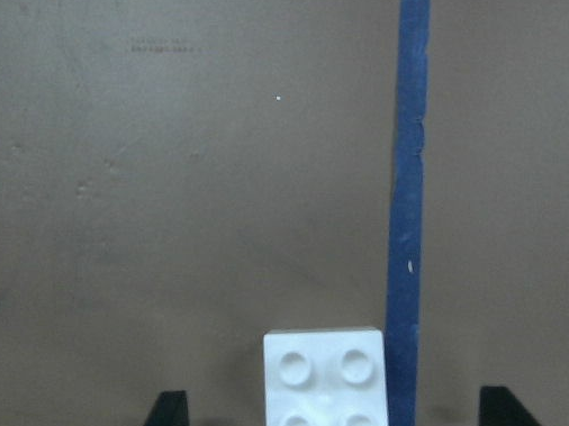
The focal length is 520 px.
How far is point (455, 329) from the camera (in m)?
0.156
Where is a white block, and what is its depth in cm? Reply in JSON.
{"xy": [326, 400], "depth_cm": 13.5}
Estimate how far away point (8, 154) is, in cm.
16.8
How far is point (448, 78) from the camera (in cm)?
16.7
